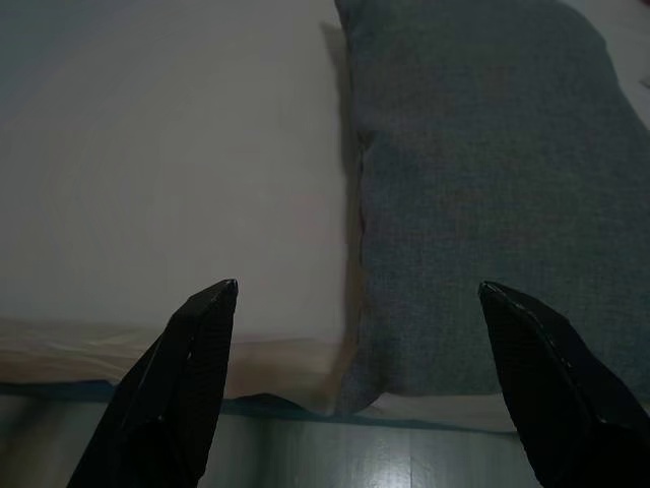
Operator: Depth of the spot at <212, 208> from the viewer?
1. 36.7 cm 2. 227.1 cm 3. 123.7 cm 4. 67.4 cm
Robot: 1
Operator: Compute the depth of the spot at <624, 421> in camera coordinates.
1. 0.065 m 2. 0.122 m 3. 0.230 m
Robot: 1
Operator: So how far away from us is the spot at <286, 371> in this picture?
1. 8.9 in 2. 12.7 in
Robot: 2
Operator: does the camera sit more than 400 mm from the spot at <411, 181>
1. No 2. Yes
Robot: 1
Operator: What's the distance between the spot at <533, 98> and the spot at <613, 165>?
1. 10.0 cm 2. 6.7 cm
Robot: 2
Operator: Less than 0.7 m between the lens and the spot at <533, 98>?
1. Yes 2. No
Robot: 1
